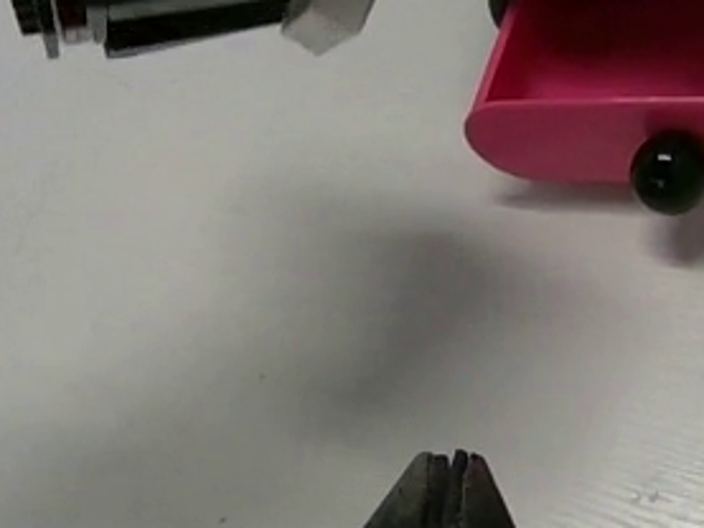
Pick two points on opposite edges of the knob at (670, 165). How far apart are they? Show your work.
True span: about 3.0 cm
Opposite edges: (670, 133), (670, 214)
Span in pixels = 214 - 133 = 81 px
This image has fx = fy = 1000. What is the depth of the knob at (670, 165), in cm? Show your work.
Distance = focal length * true span / span in pixels = 1000 * 3.0 / 81 = 37.0 cm
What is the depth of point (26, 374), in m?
0.505
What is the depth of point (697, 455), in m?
0.354
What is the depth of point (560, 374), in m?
0.390
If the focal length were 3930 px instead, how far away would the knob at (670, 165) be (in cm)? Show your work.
Distance = focal length * true span / span in pixels = 3930 * 3.0 / 81 = 145.6 cm
